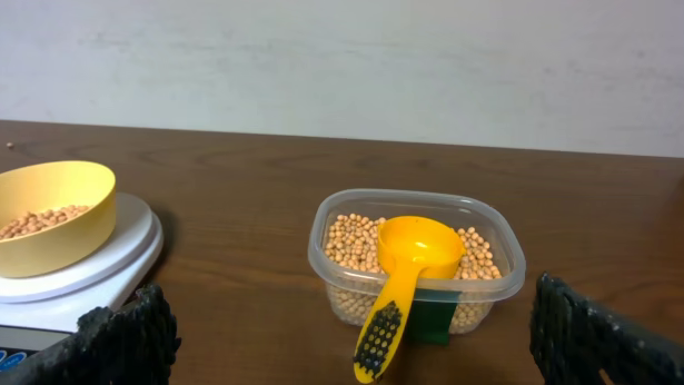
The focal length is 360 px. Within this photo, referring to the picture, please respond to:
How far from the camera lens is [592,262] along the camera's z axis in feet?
1.222

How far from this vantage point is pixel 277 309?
0.306m

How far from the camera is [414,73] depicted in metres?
0.560

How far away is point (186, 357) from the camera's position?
0.872ft

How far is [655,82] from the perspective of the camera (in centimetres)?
54.9

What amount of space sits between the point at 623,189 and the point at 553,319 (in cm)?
55.4

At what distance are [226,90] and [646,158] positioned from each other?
28.12 inches

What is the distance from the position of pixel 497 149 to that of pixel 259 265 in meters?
0.453

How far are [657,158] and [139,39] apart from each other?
2.851 feet

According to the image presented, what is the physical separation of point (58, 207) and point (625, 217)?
631 mm

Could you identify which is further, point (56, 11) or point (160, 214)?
point (56, 11)

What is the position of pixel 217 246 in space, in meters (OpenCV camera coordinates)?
(-0.128, 0.056, 0.373)

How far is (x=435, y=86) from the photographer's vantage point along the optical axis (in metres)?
0.568

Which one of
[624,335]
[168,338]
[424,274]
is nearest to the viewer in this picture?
[624,335]

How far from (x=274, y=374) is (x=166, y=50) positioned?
20.24 inches

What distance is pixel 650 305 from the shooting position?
0.324 metres

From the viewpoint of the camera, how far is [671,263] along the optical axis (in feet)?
1.233

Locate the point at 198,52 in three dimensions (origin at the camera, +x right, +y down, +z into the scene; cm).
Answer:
(-22.2, -21.7, 55.7)

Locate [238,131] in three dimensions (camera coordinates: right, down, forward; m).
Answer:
(-0.178, -0.105, 0.623)

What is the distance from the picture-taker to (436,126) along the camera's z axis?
60.2 cm

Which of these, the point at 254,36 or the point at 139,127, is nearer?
the point at 254,36

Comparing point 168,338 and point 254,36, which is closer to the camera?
point 168,338

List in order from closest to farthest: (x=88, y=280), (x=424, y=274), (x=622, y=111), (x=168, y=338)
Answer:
(x=168, y=338) < (x=424, y=274) < (x=88, y=280) < (x=622, y=111)
